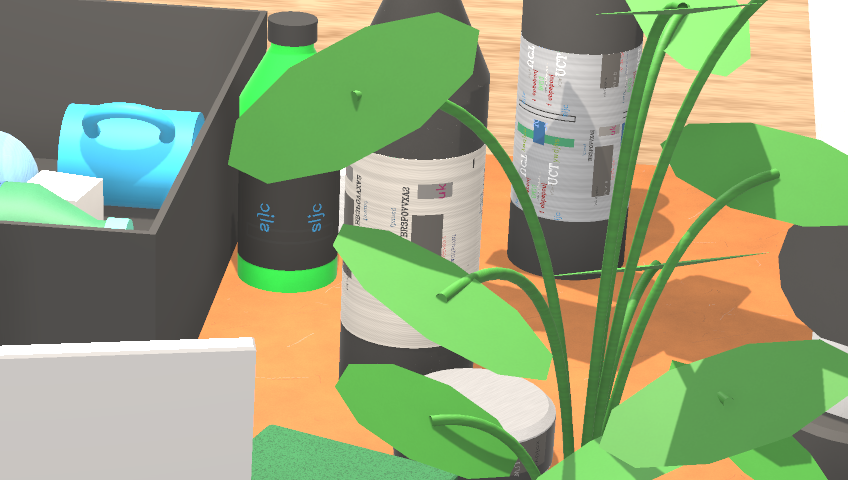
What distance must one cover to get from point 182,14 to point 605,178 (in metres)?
0.32

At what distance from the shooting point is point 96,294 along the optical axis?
115.6 cm

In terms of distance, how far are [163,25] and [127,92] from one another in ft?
0.18

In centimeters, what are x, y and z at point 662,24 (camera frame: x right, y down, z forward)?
(7.8, -7.1, 73.1)

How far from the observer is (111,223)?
1334 mm

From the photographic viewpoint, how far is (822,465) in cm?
116.3

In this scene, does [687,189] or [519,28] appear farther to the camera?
[519,28]

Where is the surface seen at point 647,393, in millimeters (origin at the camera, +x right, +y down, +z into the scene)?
(74, 51, 735)

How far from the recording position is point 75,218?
133.1 centimetres

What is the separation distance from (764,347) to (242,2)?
1.11 meters

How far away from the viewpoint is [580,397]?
125.8 cm

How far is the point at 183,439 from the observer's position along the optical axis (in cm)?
83.9

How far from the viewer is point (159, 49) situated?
1.52 meters

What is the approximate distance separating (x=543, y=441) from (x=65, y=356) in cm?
39.9

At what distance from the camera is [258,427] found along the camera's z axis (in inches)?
47.52

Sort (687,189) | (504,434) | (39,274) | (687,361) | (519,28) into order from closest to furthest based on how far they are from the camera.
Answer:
(504,434) < (39,274) < (687,361) < (687,189) < (519,28)

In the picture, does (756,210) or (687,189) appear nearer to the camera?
(756,210)
